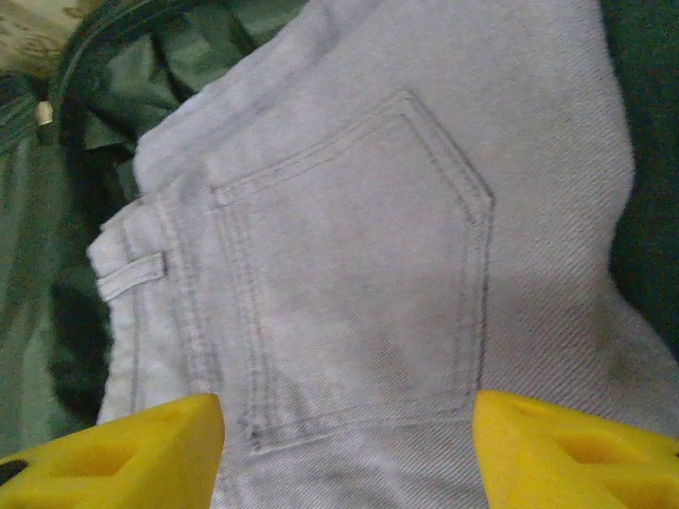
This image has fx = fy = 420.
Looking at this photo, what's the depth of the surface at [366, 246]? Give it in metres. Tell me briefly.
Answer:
The surface at [366, 246] lies at roughly 0.171 m from the camera.
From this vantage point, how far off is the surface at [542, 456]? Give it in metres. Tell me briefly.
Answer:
The surface at [542, 456] is at a depth of 0.064 m.
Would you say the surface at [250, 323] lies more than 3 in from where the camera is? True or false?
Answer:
true
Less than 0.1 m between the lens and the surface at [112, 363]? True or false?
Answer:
false
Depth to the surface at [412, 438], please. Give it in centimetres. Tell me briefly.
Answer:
In this image, the depth of the surface at [412, 438] is roughly 15.4 cm.
